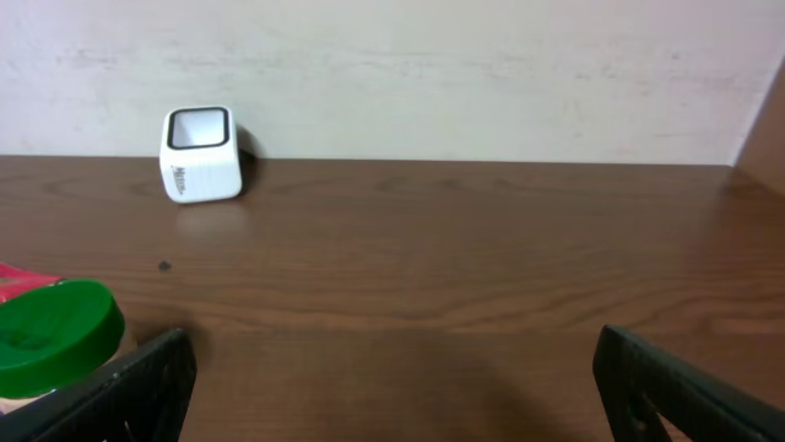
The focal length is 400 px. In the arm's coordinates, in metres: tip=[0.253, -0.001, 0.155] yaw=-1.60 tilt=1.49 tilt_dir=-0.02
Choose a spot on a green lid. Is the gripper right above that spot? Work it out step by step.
Green lid: at (61, 321)
Going straight down, the gripper lands: below the image
Gap right in the image ≈ -0.177 m
Gap up in the image ≈ 0.089 m
Image right, in the arm's axes = (cos(yaw), sin(yaw)) = (cos(-1.60), sin(-1.60)) = (-0.029, -1.000)
Image up, in the arm's axes = (-sin(yaw), cos(yaw)) = (1.000, -0.029)
Move = gap right × image right + gap up × image up = -0.177 × (-0.029, -1.000) + 0.089 × (1.000, -0.029) = (0.094, 0.174) m
Target = tip + move = (0.253, -0.001) + (0.094, 0.174) = (0.347, 0.173) m
Distance to move = √(0.094² + 0.174²) = 0.198 m
Lined up (within 0.02 m)? 0.198 ≥ 0.02, so no
